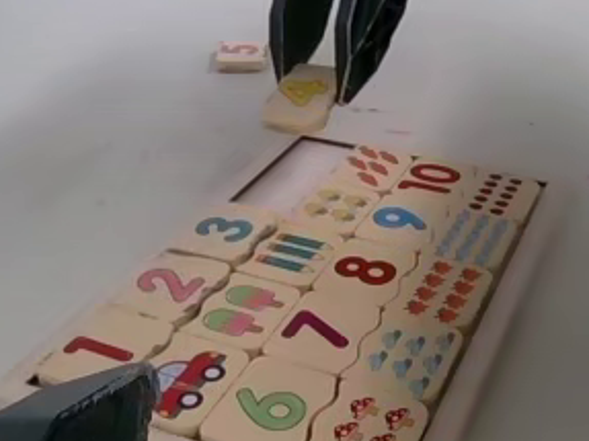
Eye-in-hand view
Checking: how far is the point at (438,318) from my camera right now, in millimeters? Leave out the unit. 254
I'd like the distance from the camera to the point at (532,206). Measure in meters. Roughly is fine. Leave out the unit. 0.32
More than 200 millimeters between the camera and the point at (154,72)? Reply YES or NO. YES
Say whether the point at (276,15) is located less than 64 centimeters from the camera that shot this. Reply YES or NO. YES
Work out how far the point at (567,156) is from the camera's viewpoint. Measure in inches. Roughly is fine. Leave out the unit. 14
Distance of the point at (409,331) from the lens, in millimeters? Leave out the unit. 249
